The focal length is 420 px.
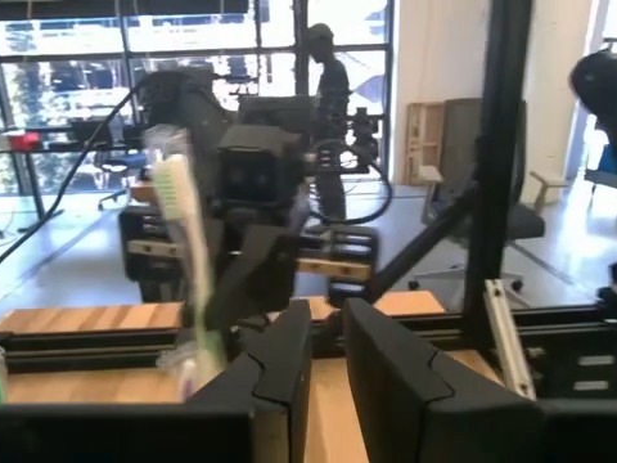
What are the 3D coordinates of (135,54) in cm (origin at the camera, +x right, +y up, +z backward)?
(-169.3, 172.7, -399.5)

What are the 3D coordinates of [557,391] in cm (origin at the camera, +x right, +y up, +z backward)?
(35.5, -22.9, -60.2)

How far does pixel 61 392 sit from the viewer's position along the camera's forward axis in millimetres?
506

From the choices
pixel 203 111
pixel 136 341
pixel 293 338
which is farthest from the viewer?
pixel 136 341

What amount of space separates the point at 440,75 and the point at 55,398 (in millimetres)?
4337

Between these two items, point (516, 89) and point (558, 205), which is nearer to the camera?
point (516, 89)

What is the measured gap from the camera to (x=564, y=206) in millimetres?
4200

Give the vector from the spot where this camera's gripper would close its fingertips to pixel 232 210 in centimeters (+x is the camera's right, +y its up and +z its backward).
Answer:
(-5.8, 3.4, -17.2)

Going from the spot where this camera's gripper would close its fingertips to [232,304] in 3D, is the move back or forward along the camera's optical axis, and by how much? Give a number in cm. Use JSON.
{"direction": "forward", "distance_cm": 11.4}

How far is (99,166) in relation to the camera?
157.05 inches

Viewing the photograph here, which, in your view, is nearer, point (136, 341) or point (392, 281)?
point (392, 281)

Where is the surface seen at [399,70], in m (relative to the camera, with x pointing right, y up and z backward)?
(0.876, 1.568, -4.088)

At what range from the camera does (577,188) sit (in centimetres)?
404.9

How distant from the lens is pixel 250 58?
3977 mm

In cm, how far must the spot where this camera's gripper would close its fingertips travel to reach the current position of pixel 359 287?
18.0

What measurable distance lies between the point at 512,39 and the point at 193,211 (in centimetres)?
43.2

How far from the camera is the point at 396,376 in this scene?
0.069 metres

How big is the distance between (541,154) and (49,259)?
4.439m

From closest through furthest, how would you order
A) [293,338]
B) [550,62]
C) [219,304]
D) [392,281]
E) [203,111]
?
[293,338] < [219,304] < [203,111] < [392,281] < [550,62]

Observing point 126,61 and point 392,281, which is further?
point 126,61

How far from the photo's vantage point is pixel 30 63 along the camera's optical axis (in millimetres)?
3945

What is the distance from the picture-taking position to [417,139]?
432.3 centimetres

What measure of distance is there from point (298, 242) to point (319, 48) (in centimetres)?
248.9

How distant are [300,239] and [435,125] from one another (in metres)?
4.368

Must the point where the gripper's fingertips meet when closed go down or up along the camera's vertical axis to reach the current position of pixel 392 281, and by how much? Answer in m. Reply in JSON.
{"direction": "down", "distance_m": 0.044}

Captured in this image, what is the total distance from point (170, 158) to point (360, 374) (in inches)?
5.80

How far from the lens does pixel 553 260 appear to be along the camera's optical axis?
2.961 meters
